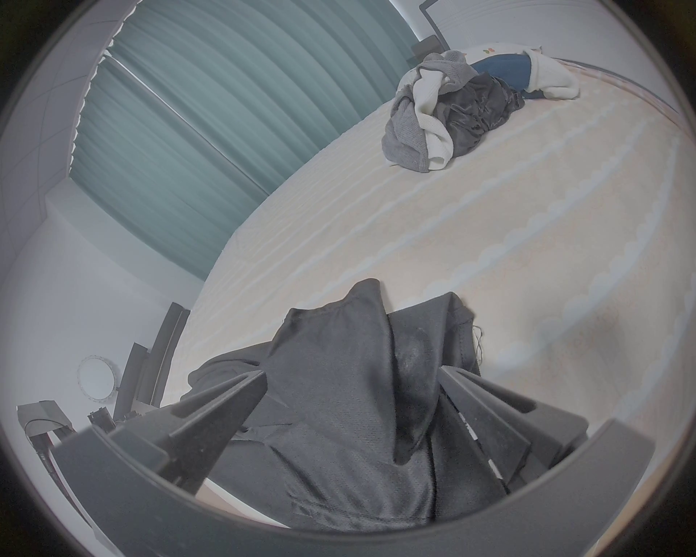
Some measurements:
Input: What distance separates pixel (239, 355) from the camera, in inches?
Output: 11.4 inches
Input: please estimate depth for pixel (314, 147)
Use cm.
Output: 126.7 centimetres
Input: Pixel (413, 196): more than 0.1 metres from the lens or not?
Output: yes
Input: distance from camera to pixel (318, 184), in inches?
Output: 21.7 inches
